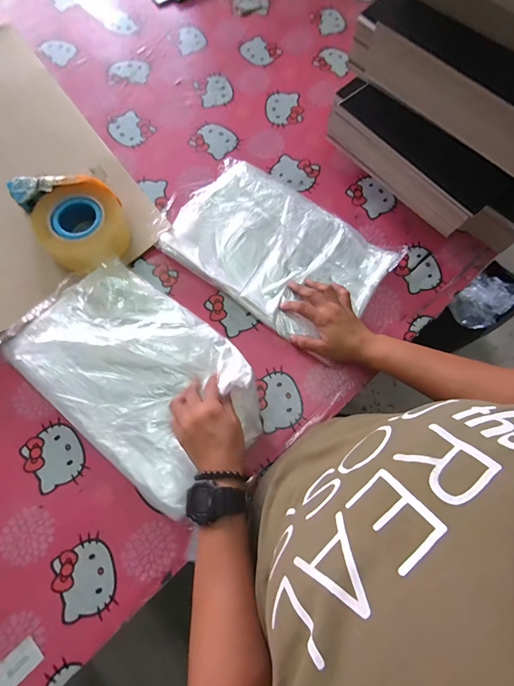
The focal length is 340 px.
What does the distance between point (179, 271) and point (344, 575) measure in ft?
1.51

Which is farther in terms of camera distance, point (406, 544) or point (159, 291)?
point (159, 291)

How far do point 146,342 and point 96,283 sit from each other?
126 millimetres

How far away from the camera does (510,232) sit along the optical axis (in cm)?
52.7

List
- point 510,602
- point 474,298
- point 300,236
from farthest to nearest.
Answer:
point 474,298 → point 300,236 → point 510,602

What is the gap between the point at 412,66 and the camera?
39.0cm

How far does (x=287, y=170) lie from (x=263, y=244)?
16.4 centimetres

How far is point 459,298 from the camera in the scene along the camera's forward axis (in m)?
1.12

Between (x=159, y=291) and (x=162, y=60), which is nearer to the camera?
(x=159, y=291)

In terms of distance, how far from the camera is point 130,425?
46.0 centimetres

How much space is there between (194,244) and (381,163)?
306mm

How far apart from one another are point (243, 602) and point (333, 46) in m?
0.94

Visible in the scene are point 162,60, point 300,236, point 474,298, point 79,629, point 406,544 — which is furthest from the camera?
point 474,298

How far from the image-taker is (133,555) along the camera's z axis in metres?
0.43

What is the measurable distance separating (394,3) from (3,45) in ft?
2.40

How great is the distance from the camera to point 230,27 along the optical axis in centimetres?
71.7

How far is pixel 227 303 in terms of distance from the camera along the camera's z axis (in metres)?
0.53

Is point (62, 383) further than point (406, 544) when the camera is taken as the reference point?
Yes

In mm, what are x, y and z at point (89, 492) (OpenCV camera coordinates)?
(-219, 195, 451)

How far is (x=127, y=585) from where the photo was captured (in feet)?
1.38

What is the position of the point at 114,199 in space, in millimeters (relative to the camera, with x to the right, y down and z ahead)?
(-215, -217, 520)

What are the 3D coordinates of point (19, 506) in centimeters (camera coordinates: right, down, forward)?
(-30.4, 20.9, 44.1)

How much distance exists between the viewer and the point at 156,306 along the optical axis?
0.51 m
